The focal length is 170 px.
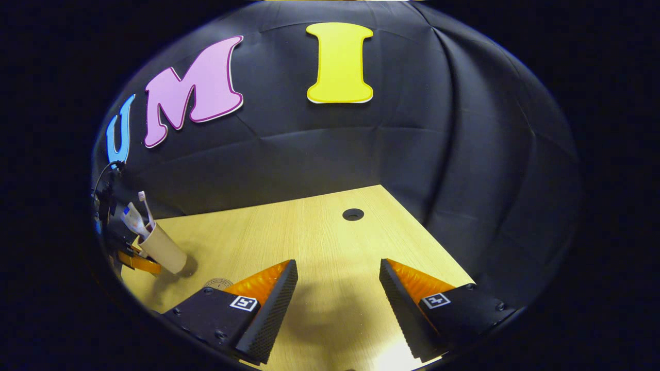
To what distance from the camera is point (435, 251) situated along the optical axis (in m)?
0.244

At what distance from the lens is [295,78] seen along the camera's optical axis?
0.298 metres

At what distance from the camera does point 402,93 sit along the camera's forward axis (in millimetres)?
355

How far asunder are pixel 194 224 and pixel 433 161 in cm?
82.3

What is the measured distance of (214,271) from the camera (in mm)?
238

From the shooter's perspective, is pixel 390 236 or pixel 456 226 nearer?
pixel 390 236

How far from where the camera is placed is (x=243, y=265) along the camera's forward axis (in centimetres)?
26.4

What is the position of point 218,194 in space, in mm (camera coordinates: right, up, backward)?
(-352, -15, -433)

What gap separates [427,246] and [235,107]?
0.541m

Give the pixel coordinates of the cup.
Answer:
(161, 248)

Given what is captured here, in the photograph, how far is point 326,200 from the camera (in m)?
0.480

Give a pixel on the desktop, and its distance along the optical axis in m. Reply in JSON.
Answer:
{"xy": [330, 242], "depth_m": 0.316}

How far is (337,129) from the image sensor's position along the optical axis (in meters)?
0.398

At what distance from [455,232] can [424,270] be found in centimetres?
33.7

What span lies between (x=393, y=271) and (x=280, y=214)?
0.374 meters

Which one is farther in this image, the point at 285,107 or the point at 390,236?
the point at 285,107

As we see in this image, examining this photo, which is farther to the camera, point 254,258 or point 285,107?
point 285,107

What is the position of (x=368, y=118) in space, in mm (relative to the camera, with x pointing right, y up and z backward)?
(99, 216, -392)

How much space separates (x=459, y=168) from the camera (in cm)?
38.4

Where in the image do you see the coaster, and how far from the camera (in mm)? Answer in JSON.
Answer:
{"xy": [218, 283], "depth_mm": 211}
